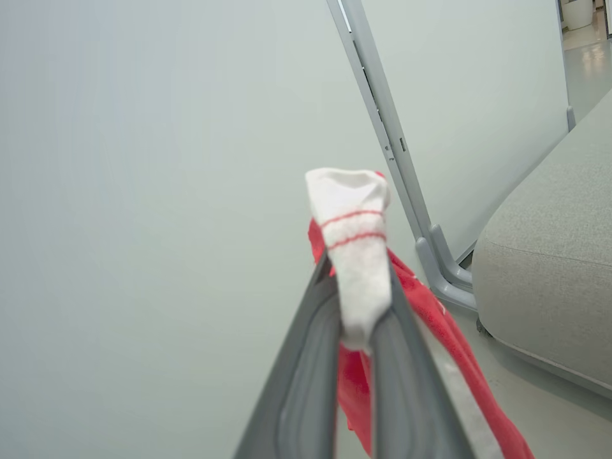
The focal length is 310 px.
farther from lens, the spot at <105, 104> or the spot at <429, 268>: the spot at <429, 268>
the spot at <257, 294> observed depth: 61.4 cm
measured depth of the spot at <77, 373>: 49.5 cm
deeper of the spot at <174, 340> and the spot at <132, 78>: the spot at <174, 340>
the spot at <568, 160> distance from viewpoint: 56.7 cm
